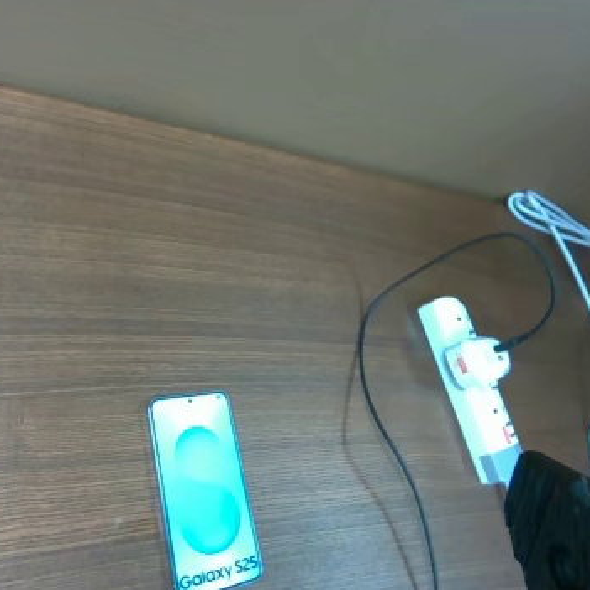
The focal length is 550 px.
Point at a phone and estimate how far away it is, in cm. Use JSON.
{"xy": [214, 545], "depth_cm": 40.8}
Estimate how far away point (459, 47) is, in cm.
53.3
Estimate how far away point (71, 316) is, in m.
0.434
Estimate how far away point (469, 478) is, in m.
0.569
